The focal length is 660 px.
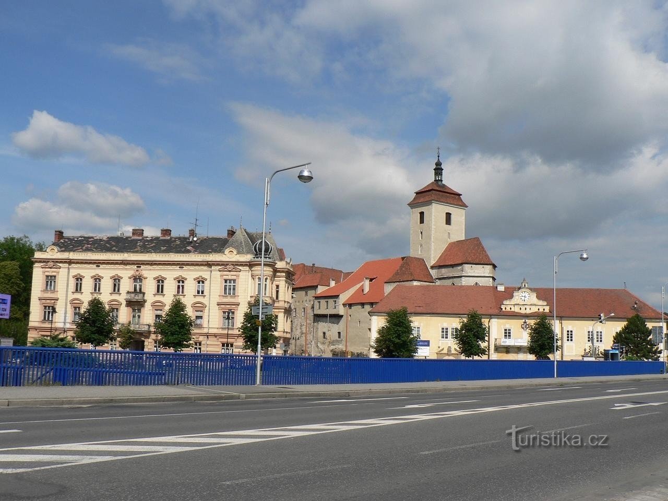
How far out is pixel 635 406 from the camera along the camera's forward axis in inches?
830

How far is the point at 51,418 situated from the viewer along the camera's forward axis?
14336mm

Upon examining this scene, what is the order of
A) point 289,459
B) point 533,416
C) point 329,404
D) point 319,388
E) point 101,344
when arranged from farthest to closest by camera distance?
point 101,344 > point 319,388 > point 329,404 > point 533,416 > point 289,459

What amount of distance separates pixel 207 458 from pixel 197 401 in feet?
36.9

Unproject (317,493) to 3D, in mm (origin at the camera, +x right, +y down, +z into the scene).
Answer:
(-193, 2767, 7477)

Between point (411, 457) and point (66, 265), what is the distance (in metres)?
68.9

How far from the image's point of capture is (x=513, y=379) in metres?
39.6

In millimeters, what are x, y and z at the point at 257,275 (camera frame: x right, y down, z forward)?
(-8129, 2673, 69312)

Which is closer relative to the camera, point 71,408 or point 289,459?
point 289,459

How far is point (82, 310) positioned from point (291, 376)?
164ft

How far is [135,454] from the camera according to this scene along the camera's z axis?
9.56 m

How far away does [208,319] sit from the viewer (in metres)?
69.6

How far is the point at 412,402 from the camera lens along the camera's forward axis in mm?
21875

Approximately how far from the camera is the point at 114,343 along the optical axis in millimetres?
70000

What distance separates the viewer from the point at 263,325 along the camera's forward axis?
60.8 metres

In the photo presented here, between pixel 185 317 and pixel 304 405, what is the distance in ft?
150

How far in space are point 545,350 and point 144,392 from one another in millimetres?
59269

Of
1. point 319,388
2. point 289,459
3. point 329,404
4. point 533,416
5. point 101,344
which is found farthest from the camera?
point 101,344

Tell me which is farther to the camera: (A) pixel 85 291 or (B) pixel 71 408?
(A) pixel 85 291

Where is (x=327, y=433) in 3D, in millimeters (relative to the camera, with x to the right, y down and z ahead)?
(-125, 3524, 12609)

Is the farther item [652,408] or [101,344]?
[101,344]

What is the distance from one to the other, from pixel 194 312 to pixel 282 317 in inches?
371

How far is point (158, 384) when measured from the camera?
23844mm
